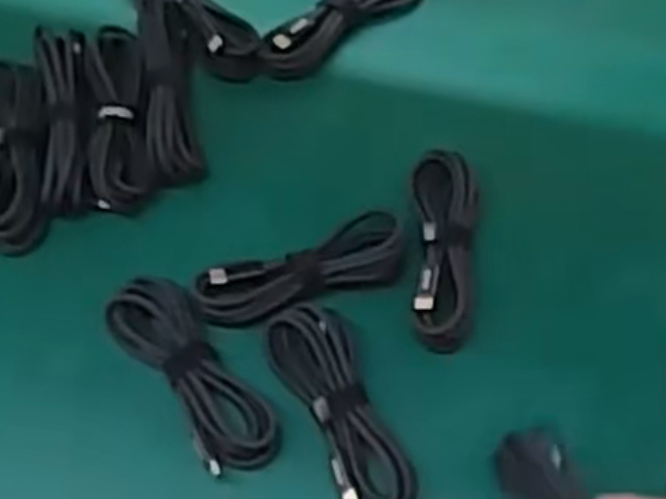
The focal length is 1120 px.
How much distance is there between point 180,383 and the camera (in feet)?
1.800

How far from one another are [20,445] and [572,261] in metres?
0.287

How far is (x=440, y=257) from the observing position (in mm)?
567

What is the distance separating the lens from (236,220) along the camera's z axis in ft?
1.979

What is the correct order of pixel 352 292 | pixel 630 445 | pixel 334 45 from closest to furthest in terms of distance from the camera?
pixel 630 445 → pixel 352 292 → pixel 334 45

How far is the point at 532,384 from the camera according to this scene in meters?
0.543

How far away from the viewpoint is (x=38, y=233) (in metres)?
0.600

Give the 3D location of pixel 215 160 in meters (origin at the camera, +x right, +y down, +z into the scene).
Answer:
(-0.065, -0.049, 0.628)

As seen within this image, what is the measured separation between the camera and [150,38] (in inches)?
24.63

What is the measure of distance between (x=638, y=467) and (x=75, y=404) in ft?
0.900

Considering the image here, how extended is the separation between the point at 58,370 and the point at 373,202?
18.2 centimetres

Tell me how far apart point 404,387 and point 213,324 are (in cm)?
9.9

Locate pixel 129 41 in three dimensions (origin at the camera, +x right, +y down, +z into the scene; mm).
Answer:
(-114, -118, 641)

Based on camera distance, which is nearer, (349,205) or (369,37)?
(349,205)

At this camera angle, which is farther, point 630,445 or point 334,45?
point 334,45

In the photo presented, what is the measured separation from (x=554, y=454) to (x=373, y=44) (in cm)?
27.7

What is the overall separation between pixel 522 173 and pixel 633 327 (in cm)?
10.2

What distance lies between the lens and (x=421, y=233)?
23.03 inches

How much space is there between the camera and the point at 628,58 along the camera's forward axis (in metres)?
0.618

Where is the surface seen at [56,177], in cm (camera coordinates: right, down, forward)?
(-14.3, -3.8, 59.5)

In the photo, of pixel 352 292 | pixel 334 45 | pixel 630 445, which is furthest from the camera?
pixel 334 45

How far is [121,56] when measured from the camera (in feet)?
2.085
